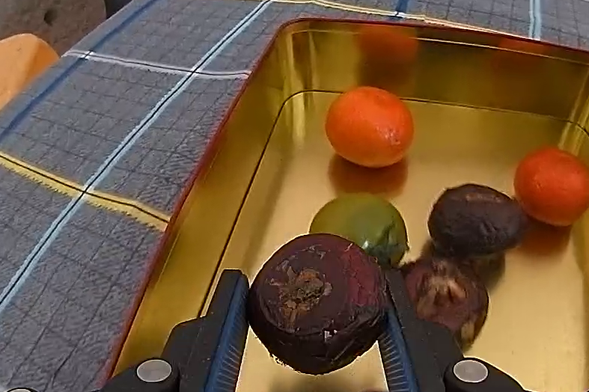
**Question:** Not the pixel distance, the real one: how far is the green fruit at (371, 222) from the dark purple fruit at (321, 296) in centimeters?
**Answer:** ~5.9 cm

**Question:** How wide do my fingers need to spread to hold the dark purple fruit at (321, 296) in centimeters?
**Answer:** ~3.4 cm

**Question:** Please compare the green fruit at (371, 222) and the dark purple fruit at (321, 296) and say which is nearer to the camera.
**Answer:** the dark purple fruit

